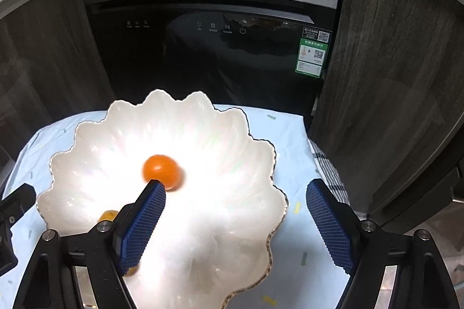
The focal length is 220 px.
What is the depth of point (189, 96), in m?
0.281
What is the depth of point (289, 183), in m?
0.254
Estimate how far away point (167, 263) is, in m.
0.188
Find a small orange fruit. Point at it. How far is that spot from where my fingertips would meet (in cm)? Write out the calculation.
Where the fingertips would meet: at (237, 182), depth ≈ 12.9 cm
Small orange fruit: at (161, 171), depth ≈ 24.1 cm
Ahead = object depth − fingertip depth = 24.1 − 12.9 = 11.2 cm
Right of the fingertips ≈ -8.8 cm
Down from the fingertips ≈ 2.0 cm
Total distance = √(ahead² + right² + down²) = √(11.2² + (-8.8)² + 2.0²) = 14.4 cm
